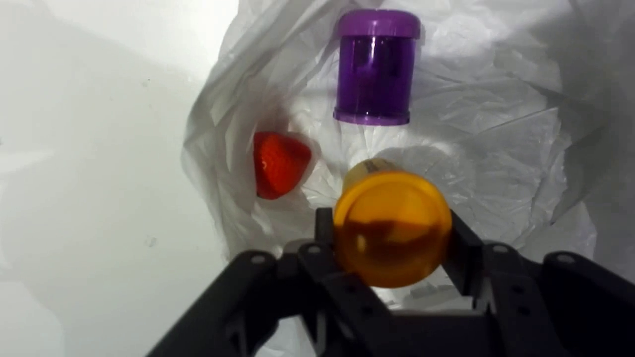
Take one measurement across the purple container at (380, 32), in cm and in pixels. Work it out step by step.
Actual size ≈ 4.0 cm
Edges: (339, 65), (412, 69)
Size in the image = √((412 − 339)² + (69 − 65)²) = 73 px
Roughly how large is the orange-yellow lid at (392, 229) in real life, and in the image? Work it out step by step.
Actual size ≈ 4.8 cm
Edges: (392, 171), (392, 287)
Size in the image = 287 − 171 = 116 px
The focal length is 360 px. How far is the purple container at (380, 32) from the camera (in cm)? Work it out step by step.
Depth = focal length × actual size / size in the image = 360 × 4.0 / 73 = 19.7 cm
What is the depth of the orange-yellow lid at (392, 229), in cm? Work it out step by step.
Depth = focal length × actual size / size in the image = 360 × 4.8 / 116 = 14.9 cm
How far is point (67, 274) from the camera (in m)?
0.31
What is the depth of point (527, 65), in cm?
21.8
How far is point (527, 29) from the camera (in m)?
0.21
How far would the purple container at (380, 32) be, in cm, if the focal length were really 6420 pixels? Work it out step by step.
Depth = focal length × actual size / size in the image = 6420 × 4.0 / 73 = 351.8 cm
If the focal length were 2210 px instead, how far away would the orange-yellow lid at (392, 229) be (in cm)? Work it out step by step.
Depth = focal length × actual size / size in the image = 2210 × 4.8 / 116 = 91.4 cm
